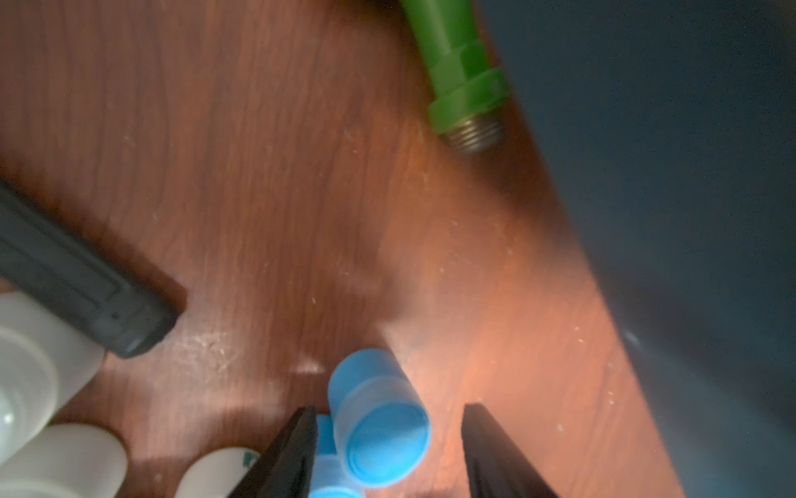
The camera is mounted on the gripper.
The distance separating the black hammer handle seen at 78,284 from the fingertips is 10.0 cm.
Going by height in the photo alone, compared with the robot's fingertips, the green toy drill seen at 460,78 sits higher.
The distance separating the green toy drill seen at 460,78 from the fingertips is 10.6 cm.
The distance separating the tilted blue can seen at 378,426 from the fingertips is 0.6 cm.
